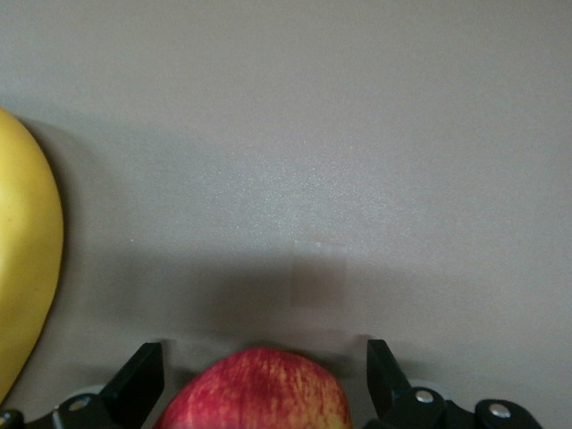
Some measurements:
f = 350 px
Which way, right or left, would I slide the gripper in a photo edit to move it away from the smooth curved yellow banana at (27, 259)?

right

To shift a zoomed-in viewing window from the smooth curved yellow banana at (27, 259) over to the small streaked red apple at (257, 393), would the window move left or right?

right

